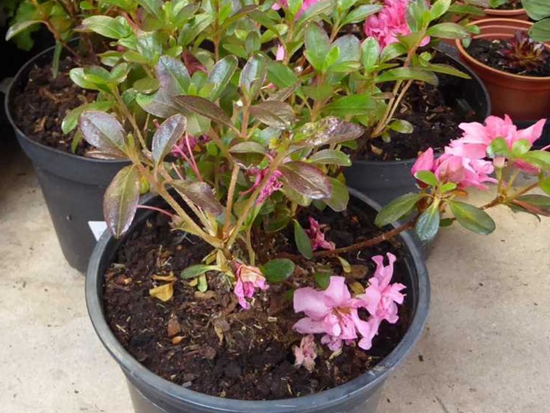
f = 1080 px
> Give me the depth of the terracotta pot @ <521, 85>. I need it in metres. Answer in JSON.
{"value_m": 1.062}
